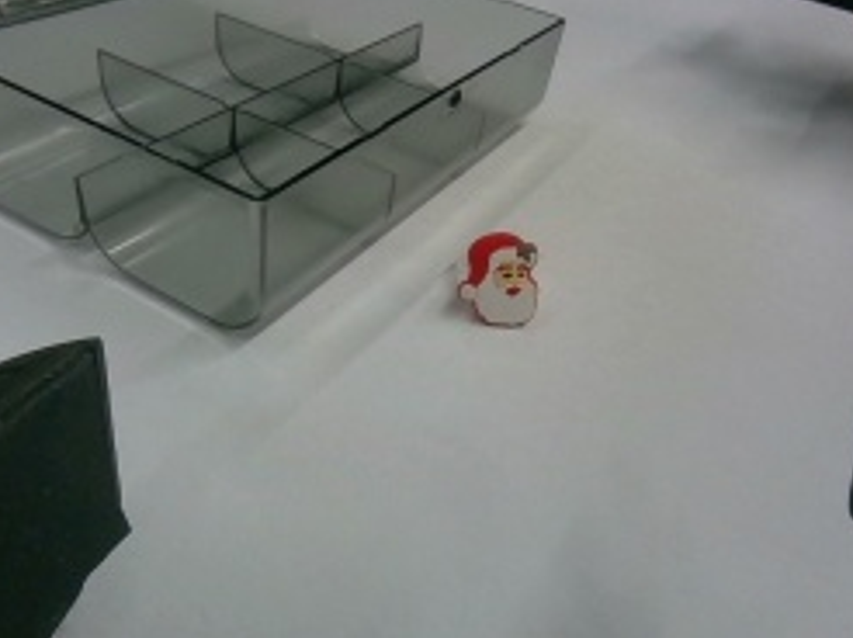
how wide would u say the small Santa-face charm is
1.8 centimetres
